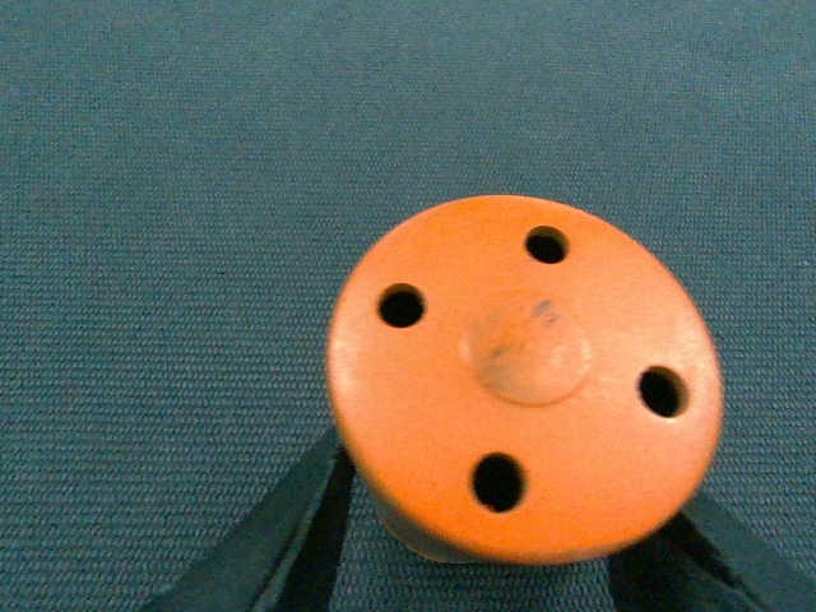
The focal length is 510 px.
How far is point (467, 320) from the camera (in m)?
0.066
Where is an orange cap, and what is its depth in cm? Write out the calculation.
Location: (525, 388)
Edge pixels: (328, 379), (719, 379)
Size in the image = 719 - 328 = 391 px
Actual size ≈ 5.1 cm
Depth = focal length * actual size / size in the image = 510 * 5.1 / 391 = 6.7 cm
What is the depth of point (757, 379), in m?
0.145
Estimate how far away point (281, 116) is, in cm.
19.1
